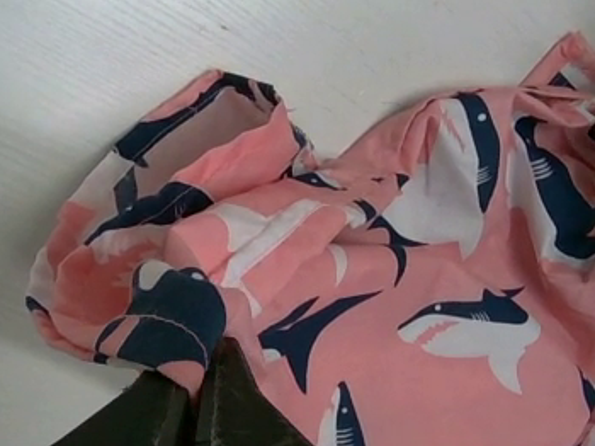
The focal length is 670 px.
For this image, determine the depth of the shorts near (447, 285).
37.4 centimetres.
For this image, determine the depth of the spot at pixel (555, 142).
39.5 centimetres.
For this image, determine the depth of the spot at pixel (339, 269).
31.2 centimetres.
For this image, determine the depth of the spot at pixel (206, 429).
8.8 centimetres.
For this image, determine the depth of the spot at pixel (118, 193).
28.4 centimetres.
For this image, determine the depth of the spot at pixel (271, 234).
24.6 centimetres.
